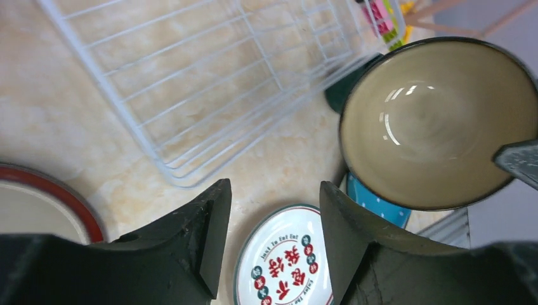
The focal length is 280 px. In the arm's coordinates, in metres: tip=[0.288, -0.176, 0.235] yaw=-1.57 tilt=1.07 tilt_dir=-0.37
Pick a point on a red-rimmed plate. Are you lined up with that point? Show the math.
Red-rimmed plate: at (44, 208)
Going straight down, the gripper lands at: (175, 181)
Error right in the image ≈ -0.122 m
Error up in the image ≈ -0.023 m
Image right, in the arm's axes = (cos(yaw), sin(yaw)) = (cos(-1.57), sin(-1.57)) = (0.001, -1.000)
Image up, in the arm's axes = (-sin(yaw), cos(yaw)) = (1.000, 0.001)
Move = error right × image right + error up × image up = -0.122 × (0.001, -1.000) + (-0.023) × (1.000, 0.001) = (-0.023, 0.122) m
New position = tip + move = (0.288, -0.176) + (-0.023, 0.122) = (0.265, -0.054) m
Length of the move = √((-0.023)² + 0.122²) = 0.124 m
Lined up (within 0.02 m)? 0.124 ≥ 0.02, so no
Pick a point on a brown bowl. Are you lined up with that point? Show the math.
Brown bowl: at (441, 104)
Going straight down, the gripper lands at: (175, 181)
Error right in the image ≈ 0.142 m
Error up in the image ≈ 0.063 m
Image right, in the arm's axes = (cos(yaw), sin(yaw)) = (cos(-1.57), sin(-1.57)) = (0.001, -1.000)
Image up, in the arm's axes = (-sin(yaw), cos(yaw)) = (1.000, 0.001)
Move = error right × image right + error up × image up = 0.142 × (0.001, -1.000) + 0.063 × (1.000, 0.001) = (0.063, -0.142) m
New position = tip + move = (0.288, -0.176) + (0.063, -0.142) = (0.351, -0.318) m
Length of the move = √(0.063² + (-0.142)²) = 0.155 m
Lined up (within 0.02 m)? 0.155 ≥ 0.02, so no
